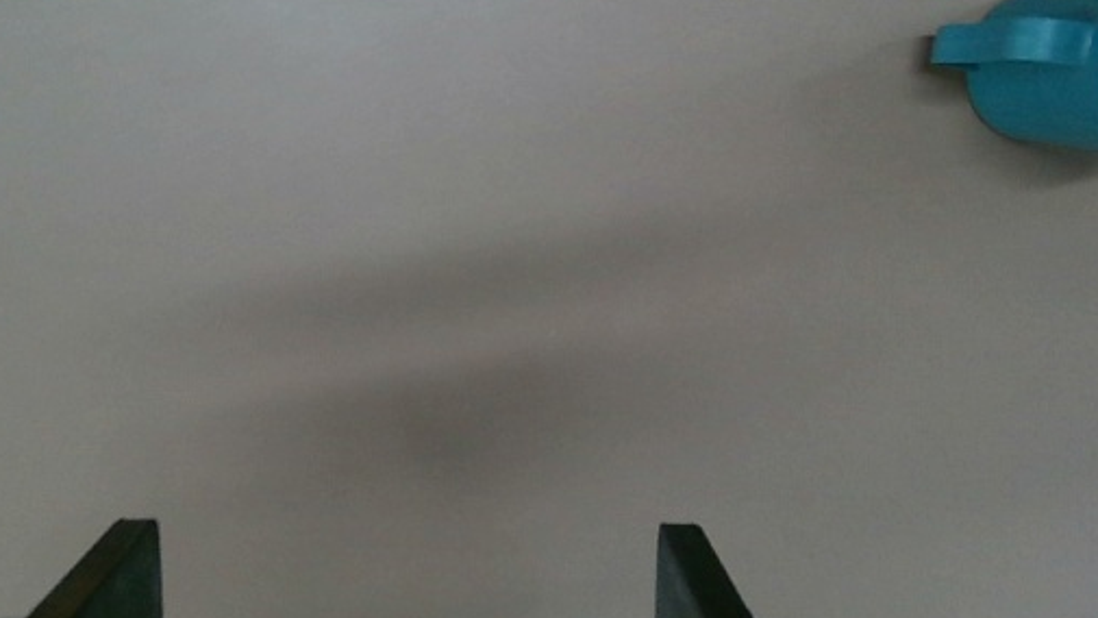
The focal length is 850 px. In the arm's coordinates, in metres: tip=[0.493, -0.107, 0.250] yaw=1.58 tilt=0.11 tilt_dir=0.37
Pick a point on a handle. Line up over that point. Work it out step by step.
Handle: at (1046, 42)
Going straight down, the gripper lands at: (425, 251)
Gap right in the picture ≈ 0.247 m
Gap up in the picture ≈ 0.096 m
Picture right, in the arm's axes = (cos(yaw), sin(yaw)) = (cos(1.58), sin(1.58)) = (-0.009, 1.000)
Picture up, in the arm's axes = (-sin(yaw), cos(yaw)) = (-1.000, -0.009)
Move = gap right · picture right + gap up · picture up = 0.247 · (-0.009, 1.000) + 0.096 · (-1.000, -0.009) = (-0.098, 0.246) m
Goal = tip + move = (0.493, -0.107) + (-0.098, 0.246) = (0.395, 0.139) m
Length of the move = √((-0.098)² + 0.246²) = 0.265 m
Already lined up (within 0.02 m)? 0.265 ≥ 0.02, so no
